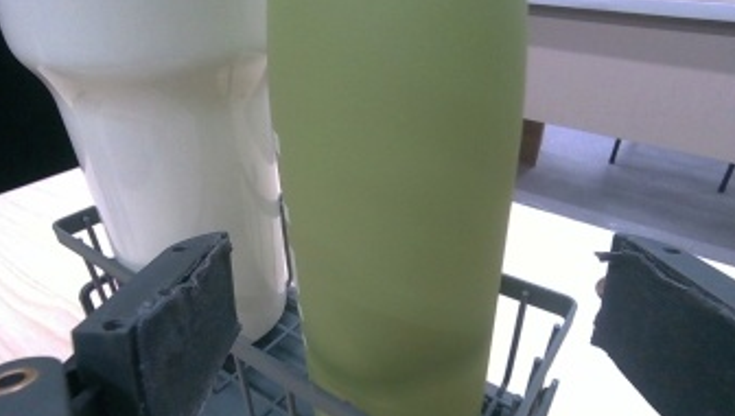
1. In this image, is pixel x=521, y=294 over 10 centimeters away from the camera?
Yes
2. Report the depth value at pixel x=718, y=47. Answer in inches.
48.9 inches
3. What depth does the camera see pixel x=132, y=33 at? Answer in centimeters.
14.9 centimeters
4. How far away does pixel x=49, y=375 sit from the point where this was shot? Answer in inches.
2.3 inches
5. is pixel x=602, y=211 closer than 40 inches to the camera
No
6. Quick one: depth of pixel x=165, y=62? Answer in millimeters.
156 millimeters
